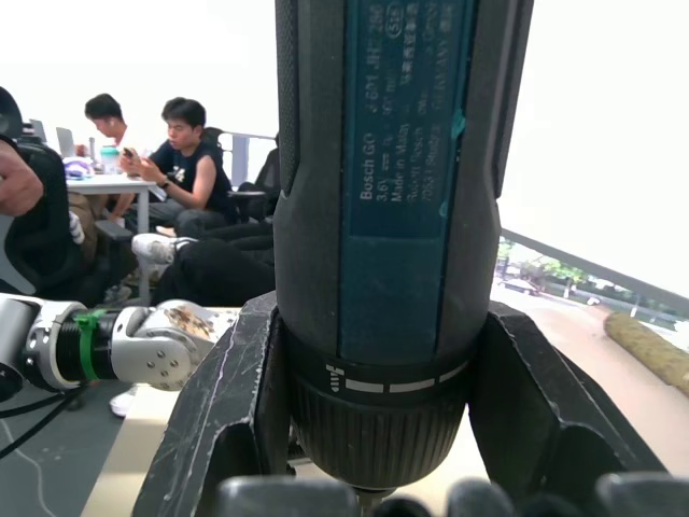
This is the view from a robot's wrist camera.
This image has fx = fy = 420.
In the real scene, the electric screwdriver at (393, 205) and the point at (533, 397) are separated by four centimetres, point to point.
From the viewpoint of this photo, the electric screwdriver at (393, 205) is six centimetres away.
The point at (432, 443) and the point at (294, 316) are four centimetres apart.
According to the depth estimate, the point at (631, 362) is fifty-six centimetres from the camera.
